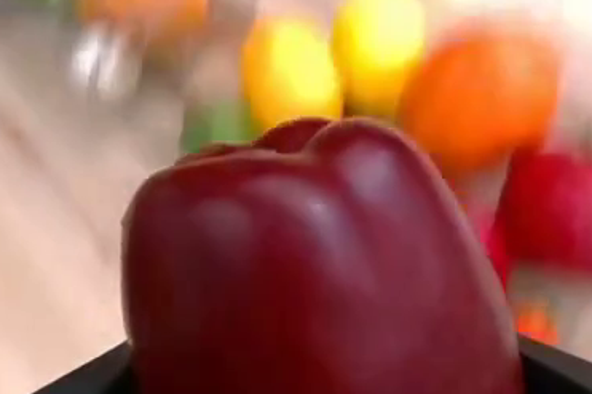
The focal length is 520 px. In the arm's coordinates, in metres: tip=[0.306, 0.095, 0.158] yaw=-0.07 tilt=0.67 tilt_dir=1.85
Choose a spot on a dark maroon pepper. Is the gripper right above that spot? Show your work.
Dark maroon pepper: pixel (324, 326)
Where the gripper would land: (335, 352)
Error right in the picture ≈ 0.007 m, ignoring height (the point only appears left of the landing spot because of the viewpoint)
Error up in the picture ≈ -0.003 m
Picture right, in the arm's axes = (cos(yaw), sin(yaw)) = (cos(-0.07), sin(-0.07)) = (0.998, -0.070)
Picture up, in the arm's axes = (-sin(yaw), cos(yaw)) = (0.070, 0.998)
Move = error right × picture right + error up × picture up = 0.007 × (0.998, -0.070) + (-0.003) × (0.070, 0.998) = (0.007, -0.003) m
Goal = tip + move = (0.306, 0.095) + (0.007, -0.003) = (0.313, 0.092) m
Distance to move = √(0.007² + (-0.003)²) = 0.008 m
Lined up (within 0.02 m)? 0.008 < 0.02, so yes
